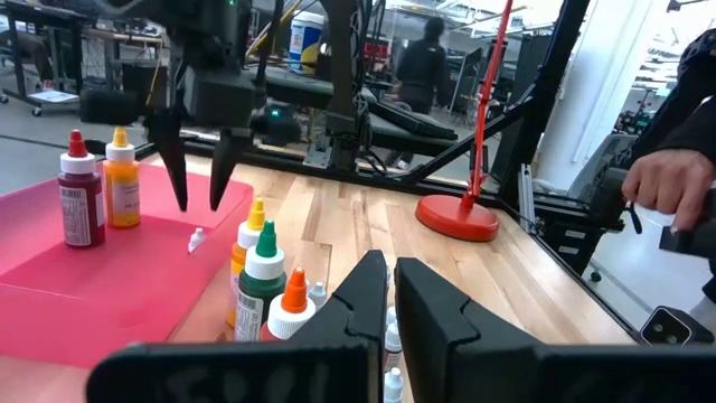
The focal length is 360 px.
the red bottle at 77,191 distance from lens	14.6 inches
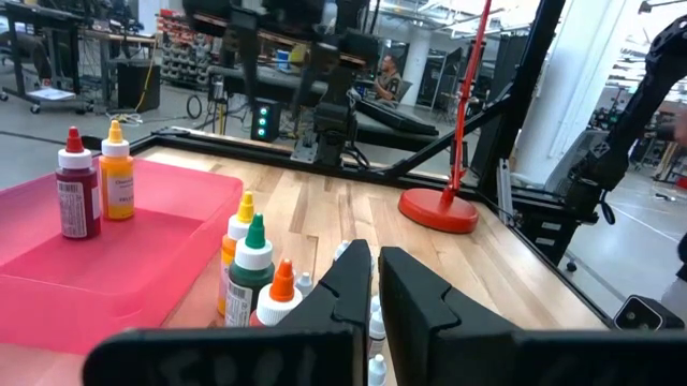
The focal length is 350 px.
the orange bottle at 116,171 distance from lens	16.5 inches
